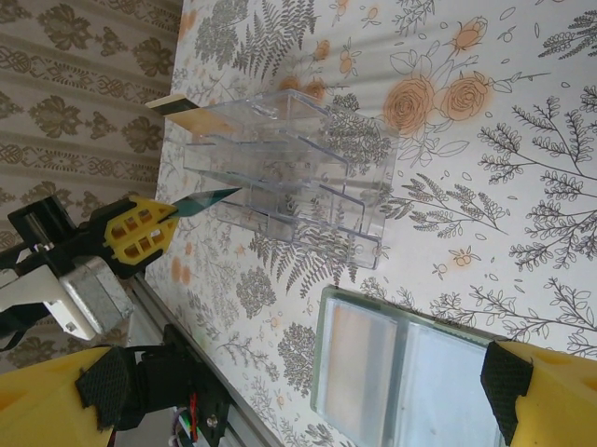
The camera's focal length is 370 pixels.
Which gripper-frame move puts the fingers right at the open card holder at pixel x=392, y=372?
Move 5.9 cm to the right, 11.9 cm down and 10.5 cm forward.

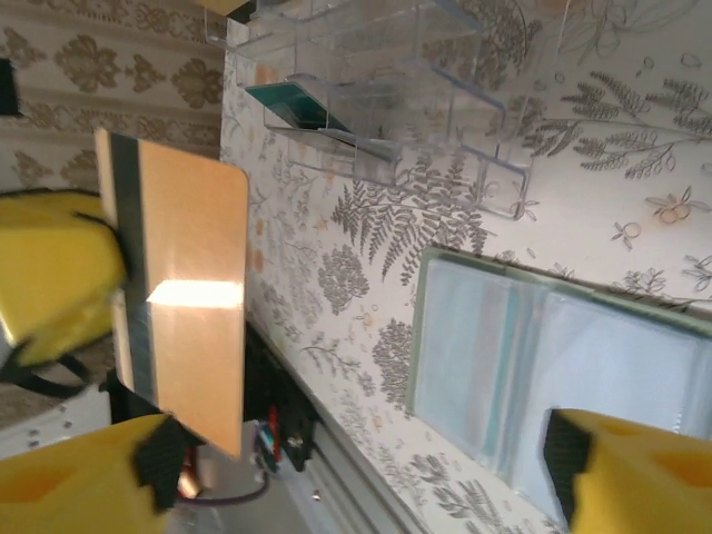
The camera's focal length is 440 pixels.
Which gripper-frame move puts the fingers right at the orange credit card at pixel x=195, y=223?
Move 3.9 cm to the left, 3.8 cm up and 2.6 cm forward.

